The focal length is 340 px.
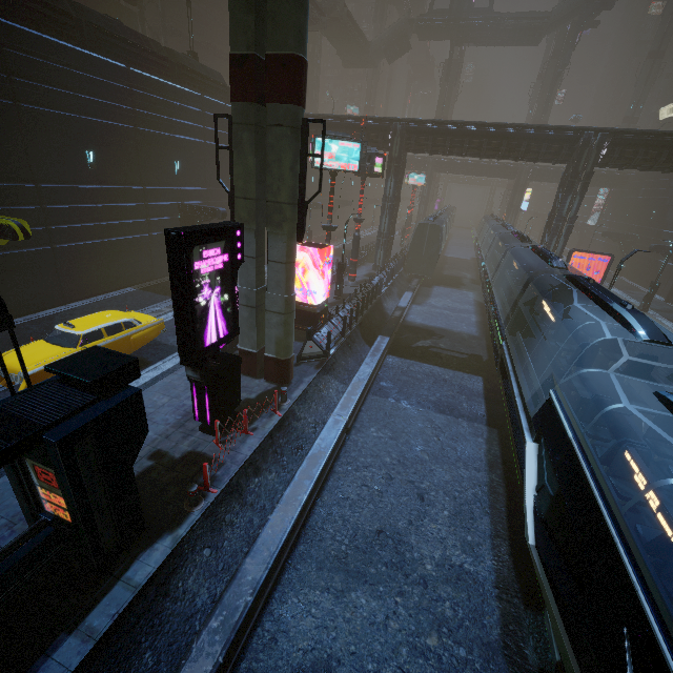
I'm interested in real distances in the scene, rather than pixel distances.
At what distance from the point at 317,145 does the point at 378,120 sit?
537 inches

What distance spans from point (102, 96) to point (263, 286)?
15222 mm

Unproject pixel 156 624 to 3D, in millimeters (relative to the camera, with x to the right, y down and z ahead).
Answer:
(-3450, 5502, 6438)

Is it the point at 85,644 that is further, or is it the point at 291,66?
the point at 291,66

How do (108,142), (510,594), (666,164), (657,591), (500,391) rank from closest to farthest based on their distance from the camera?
1. (657,591)
2. (510,594)
3. (500,391)
4. (108,142)
5. (666,164)

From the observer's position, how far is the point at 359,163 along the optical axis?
17.7 metres

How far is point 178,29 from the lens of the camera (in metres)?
34.0

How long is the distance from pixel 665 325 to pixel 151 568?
1325 inches

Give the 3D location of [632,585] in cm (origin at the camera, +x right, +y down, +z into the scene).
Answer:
(356, 299, 405)

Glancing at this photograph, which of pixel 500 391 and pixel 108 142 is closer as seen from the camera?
pixel 500 391

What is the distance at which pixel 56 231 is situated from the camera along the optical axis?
16797 mm

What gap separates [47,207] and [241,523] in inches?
694

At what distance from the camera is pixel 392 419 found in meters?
13.5

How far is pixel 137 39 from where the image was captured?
1925cm

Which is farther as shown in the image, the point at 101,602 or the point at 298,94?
the point at 298,94

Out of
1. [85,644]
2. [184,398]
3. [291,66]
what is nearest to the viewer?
[85,644]

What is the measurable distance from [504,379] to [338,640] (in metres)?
10.1

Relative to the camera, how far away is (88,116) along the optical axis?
1723cm

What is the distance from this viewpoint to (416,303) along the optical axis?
27.6m

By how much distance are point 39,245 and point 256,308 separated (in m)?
12.9

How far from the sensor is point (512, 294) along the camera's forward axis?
19.9 meters

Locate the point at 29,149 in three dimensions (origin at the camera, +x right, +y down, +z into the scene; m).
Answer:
(-13.91, -8.47, 15.27)

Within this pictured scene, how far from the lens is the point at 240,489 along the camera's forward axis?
9.08 m
